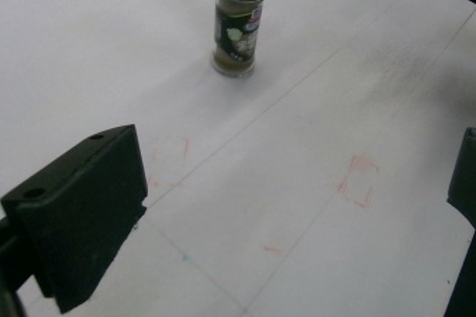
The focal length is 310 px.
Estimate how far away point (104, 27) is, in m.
0.287
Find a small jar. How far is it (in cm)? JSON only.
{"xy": [235, 10], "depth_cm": 22.8}
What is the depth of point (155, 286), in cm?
18.0
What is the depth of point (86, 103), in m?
0.238
